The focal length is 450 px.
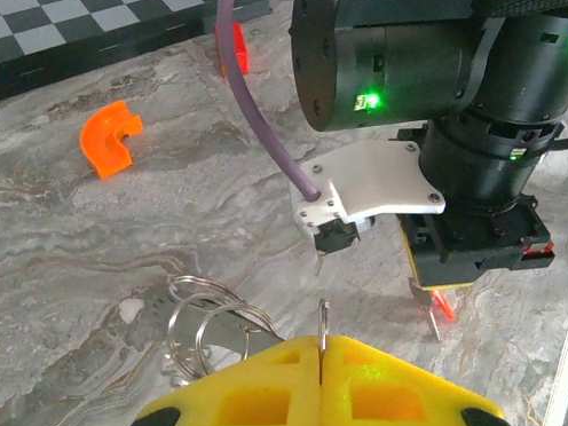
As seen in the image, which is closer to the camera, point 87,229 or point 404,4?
point 404,4

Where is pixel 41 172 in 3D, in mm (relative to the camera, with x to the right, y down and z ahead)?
(-219, -37, 417)

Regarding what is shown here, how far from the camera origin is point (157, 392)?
31.2 centimetres

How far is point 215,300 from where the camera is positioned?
35.0cm

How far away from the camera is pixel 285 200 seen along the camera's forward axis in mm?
410

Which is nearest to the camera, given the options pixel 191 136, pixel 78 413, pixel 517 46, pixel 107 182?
pixel 517 46

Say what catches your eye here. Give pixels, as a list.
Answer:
- keyring (210, 325)

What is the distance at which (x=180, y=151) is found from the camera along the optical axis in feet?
1.437

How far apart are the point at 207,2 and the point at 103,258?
0.326 meters

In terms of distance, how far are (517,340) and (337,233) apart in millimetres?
207

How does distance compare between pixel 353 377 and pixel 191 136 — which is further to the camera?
pixel 191 136

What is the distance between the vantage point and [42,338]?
0.331 meters

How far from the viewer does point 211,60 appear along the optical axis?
0.524 m

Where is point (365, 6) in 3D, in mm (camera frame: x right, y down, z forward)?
(26, -65, 137)

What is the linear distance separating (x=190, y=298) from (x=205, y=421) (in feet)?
0.960

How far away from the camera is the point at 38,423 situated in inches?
11.78

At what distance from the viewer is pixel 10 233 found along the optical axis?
0.379 meters

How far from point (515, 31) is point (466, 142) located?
55mm
